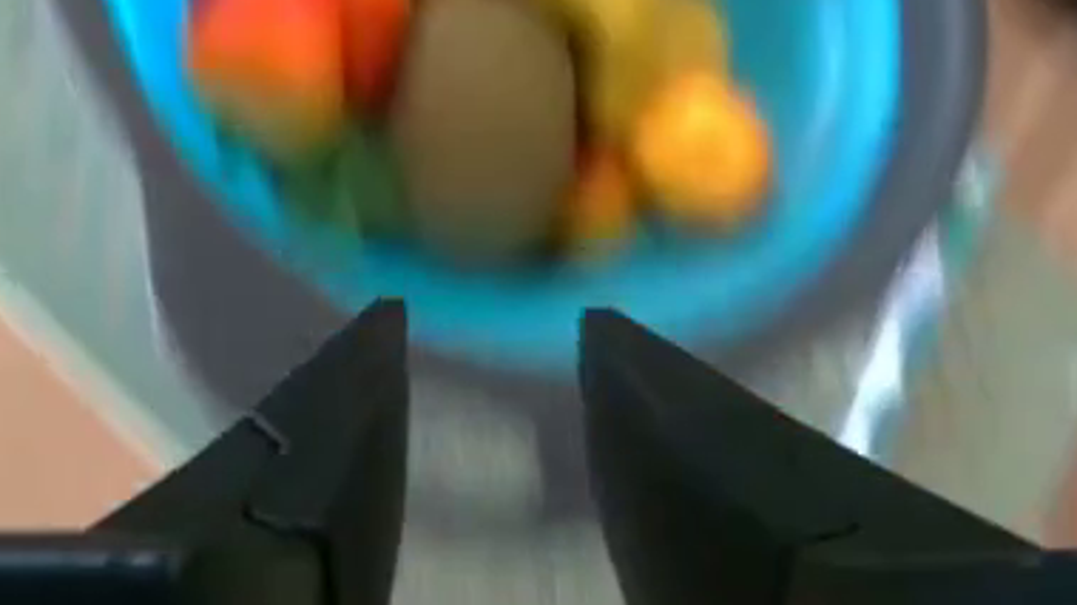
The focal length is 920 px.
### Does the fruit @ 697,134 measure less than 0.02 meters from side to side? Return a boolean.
false

